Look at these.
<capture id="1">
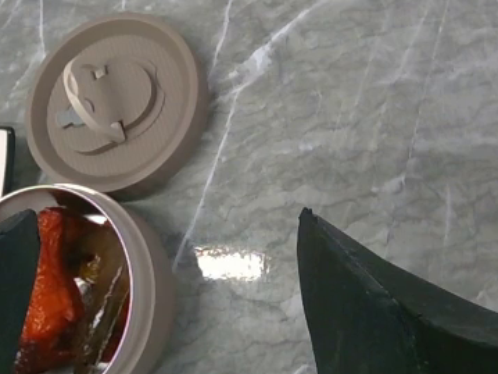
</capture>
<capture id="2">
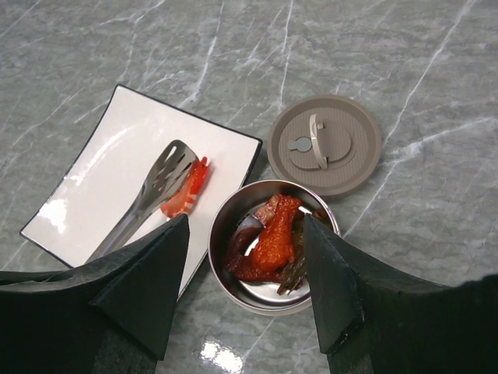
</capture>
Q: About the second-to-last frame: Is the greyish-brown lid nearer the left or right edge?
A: left
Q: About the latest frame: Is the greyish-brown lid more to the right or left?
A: right
